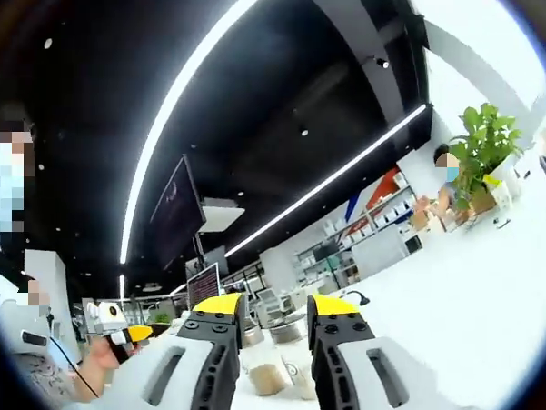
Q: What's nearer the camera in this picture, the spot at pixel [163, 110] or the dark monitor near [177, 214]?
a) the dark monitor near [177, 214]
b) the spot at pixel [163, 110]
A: a)
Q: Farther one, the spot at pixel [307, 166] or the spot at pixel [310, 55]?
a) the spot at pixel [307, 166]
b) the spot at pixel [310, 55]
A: a)
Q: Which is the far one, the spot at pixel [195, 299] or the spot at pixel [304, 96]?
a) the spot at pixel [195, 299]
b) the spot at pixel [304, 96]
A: b)
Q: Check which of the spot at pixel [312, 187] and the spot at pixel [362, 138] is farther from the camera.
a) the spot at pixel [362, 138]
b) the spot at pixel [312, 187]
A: b)
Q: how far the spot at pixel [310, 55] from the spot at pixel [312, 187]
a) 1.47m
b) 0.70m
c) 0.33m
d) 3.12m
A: d)
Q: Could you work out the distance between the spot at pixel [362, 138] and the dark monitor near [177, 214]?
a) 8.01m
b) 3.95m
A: b)
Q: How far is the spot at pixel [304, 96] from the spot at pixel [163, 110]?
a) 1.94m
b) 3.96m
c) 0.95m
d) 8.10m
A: a)
